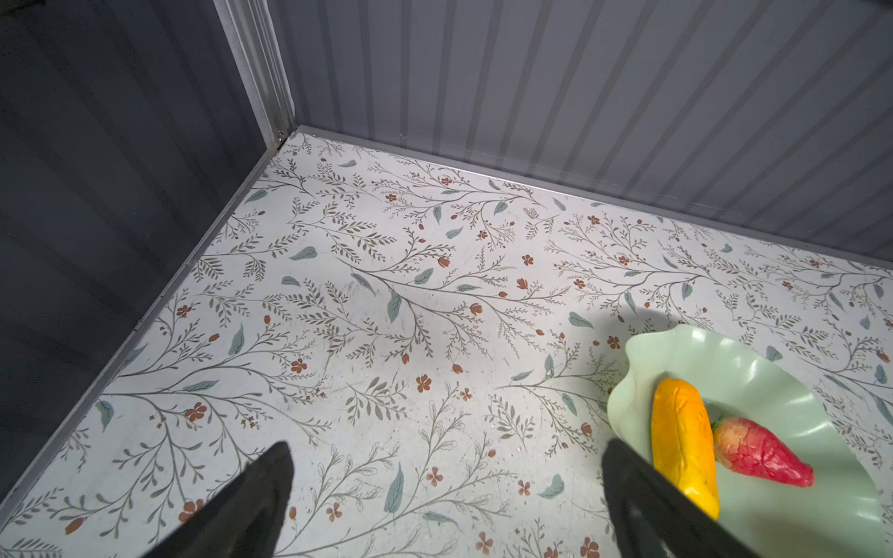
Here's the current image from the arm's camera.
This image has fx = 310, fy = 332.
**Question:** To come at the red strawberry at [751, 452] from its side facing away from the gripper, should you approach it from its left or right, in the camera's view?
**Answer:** right

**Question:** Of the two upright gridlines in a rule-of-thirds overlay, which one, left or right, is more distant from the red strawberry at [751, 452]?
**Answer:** left

